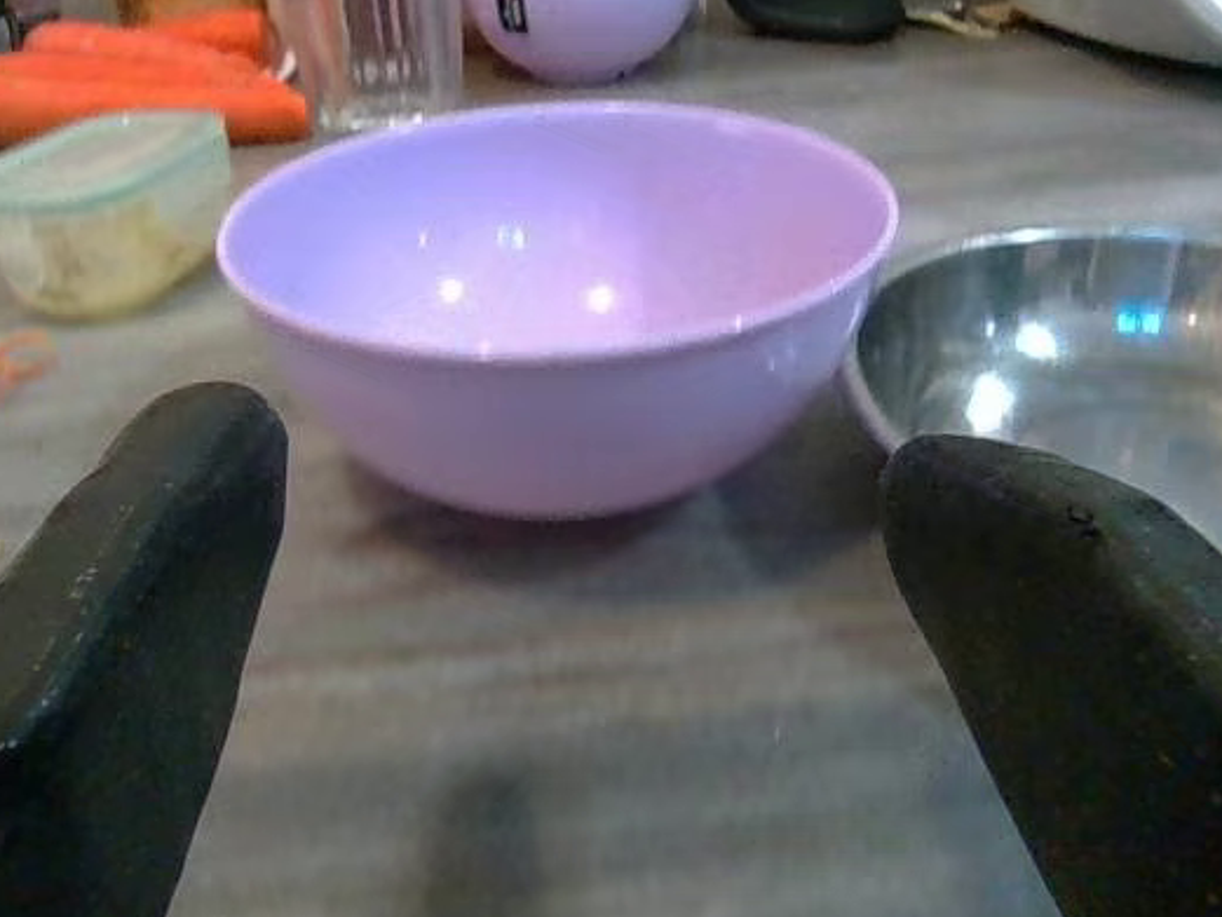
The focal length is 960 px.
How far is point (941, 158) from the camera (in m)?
0.399
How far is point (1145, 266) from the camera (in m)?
0.236
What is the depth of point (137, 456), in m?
0.081
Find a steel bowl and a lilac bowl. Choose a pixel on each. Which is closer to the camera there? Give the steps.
Steel bowl: pixel (1117, 352), depth ≈ 22.6 cm
Lilac bowl: pixel (542, 308), depth ≈ 25.3 cm
Compare the depths: 22.6 < 25.3
Answer: steel bowl
